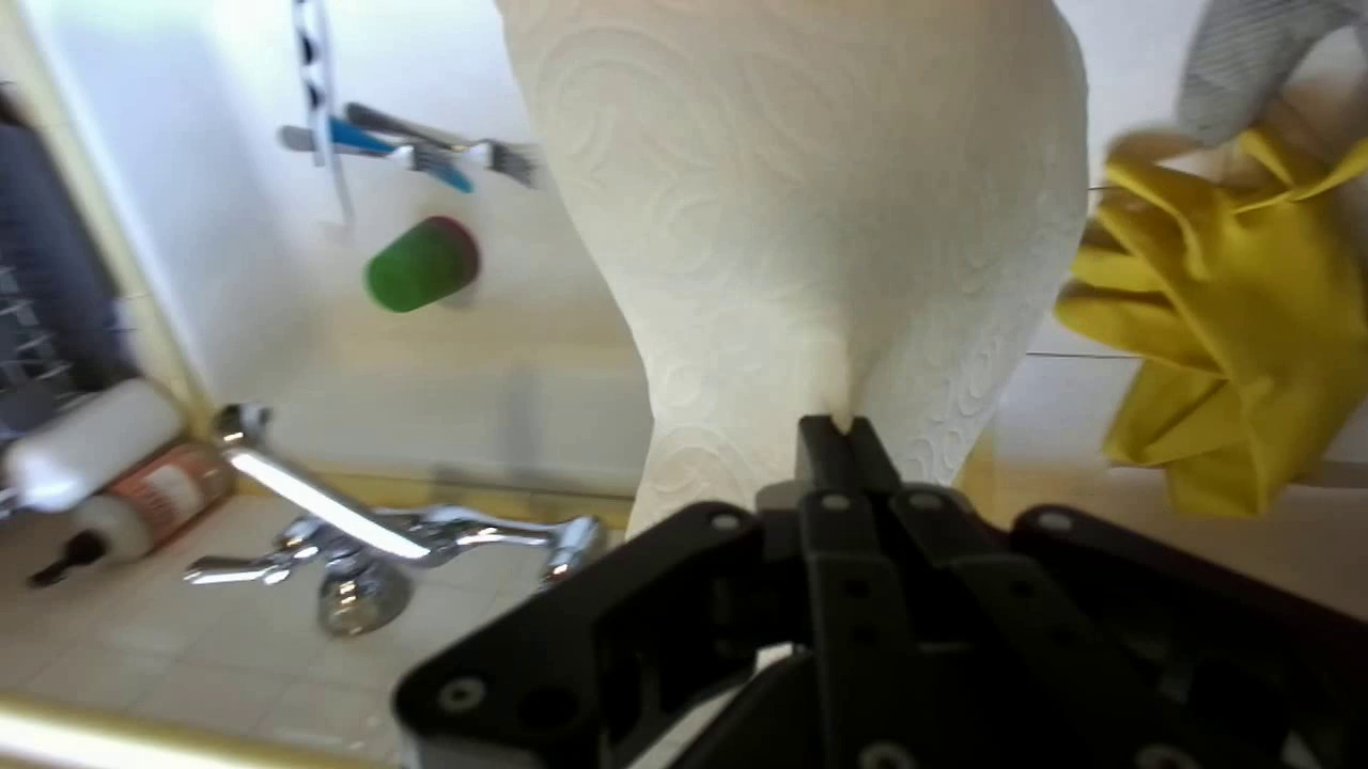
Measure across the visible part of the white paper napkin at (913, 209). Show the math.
Physical span ~ 11.0 cm
Endpoints: (596, 263), (1087, 180)
Apparent span = sqrt((1087 - 596)**2 + (263 - 180)**2) = 498 px
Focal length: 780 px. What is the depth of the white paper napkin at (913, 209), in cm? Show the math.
Distance = focal length * physical span / apparent span = 780 * 11.0 / 498 = 17.2 cm
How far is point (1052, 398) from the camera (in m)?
0.524
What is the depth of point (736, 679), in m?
0.121
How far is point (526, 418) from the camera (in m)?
0.793
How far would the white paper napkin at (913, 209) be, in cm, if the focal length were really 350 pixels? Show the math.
Distance = focal length * physical span / apparent span = 350 * 11.0 / 498 = 7.7 cm
